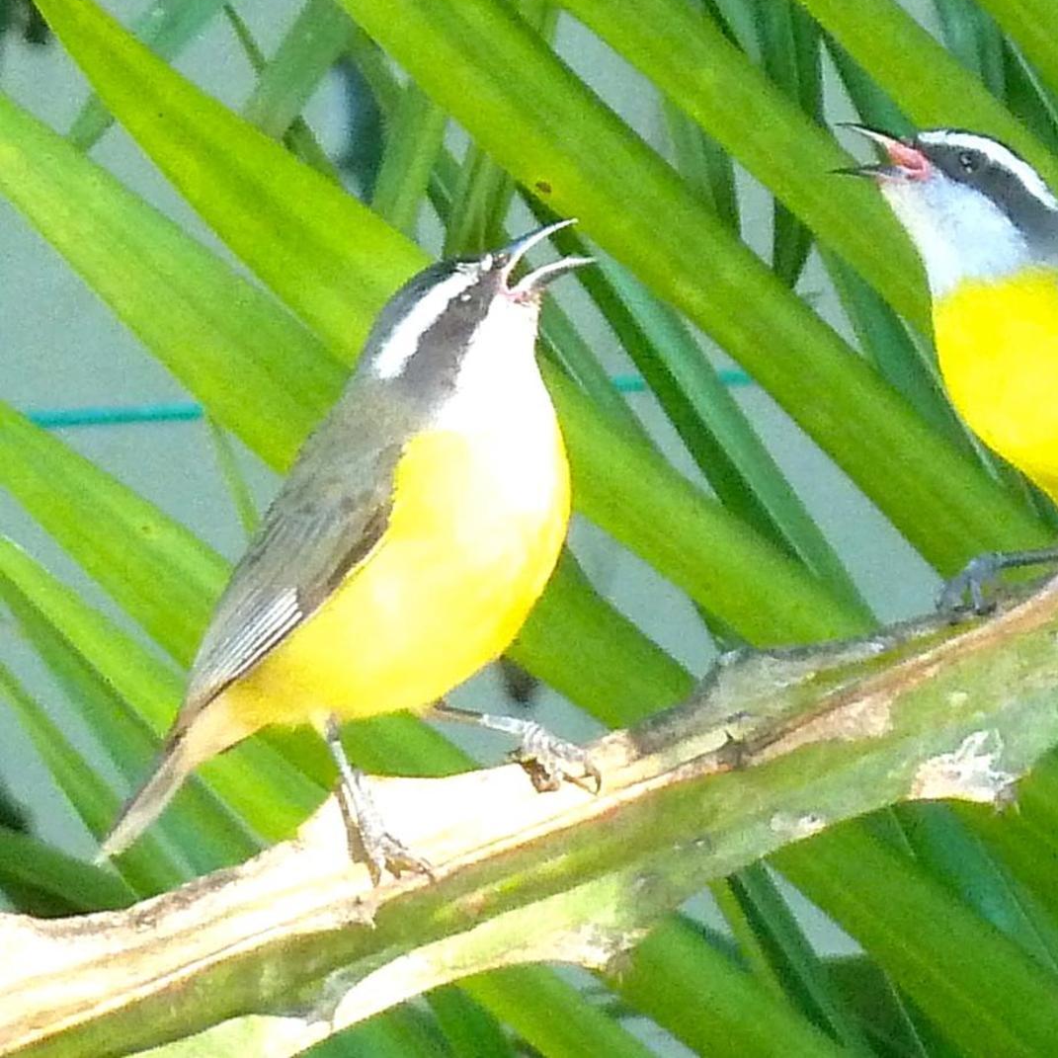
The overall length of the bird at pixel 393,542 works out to 10.8 cm.
